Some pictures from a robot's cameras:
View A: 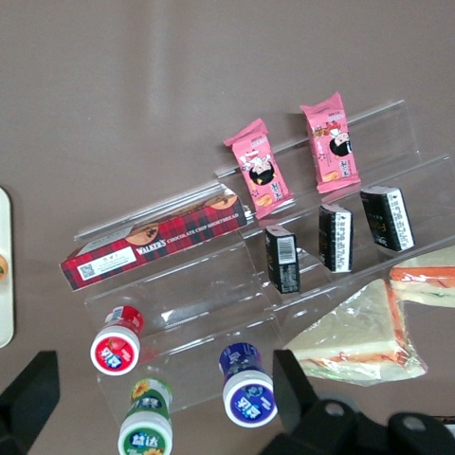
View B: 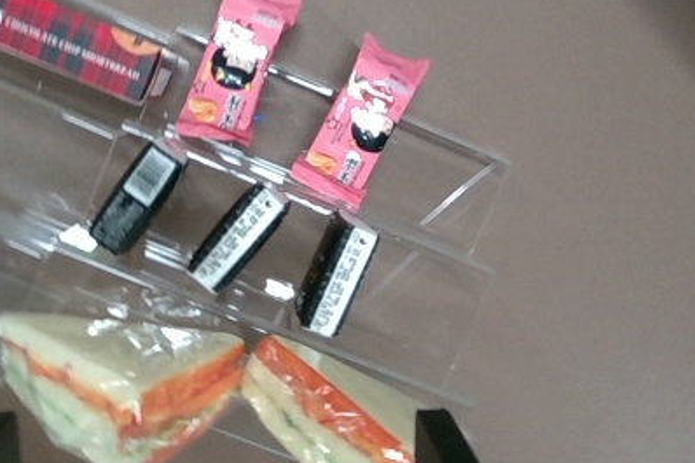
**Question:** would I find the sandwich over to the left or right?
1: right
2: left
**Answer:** 2

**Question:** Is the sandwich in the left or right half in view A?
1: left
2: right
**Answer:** 2

